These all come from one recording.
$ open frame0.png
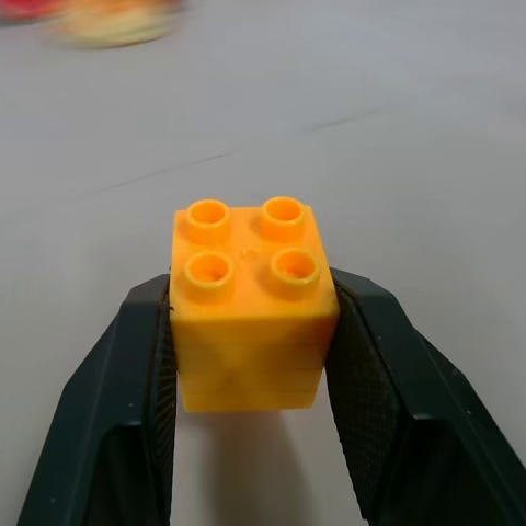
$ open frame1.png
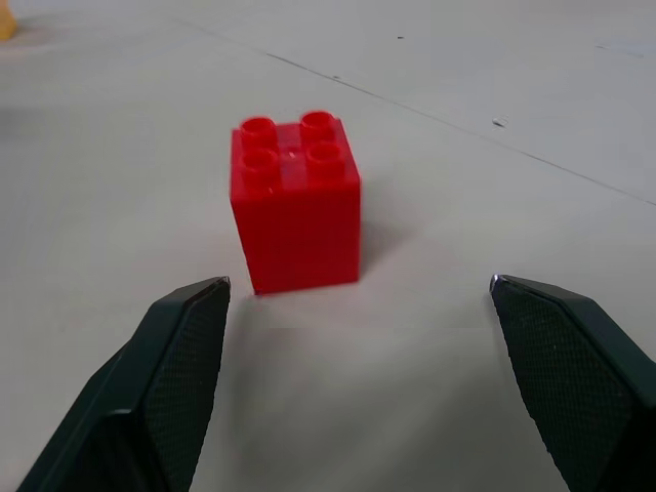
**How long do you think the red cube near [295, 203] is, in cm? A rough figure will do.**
About 5 centimetres.

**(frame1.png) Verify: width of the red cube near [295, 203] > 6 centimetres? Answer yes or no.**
No.

